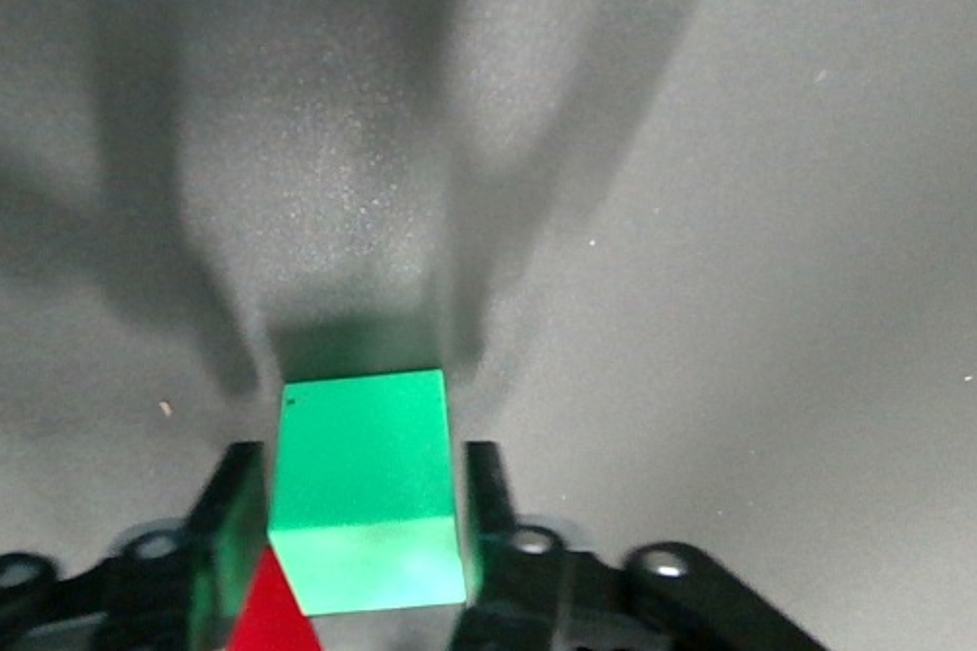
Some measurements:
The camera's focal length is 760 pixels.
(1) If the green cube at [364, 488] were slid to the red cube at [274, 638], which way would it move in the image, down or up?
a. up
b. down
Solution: b.
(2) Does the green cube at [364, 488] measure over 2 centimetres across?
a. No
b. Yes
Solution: b.
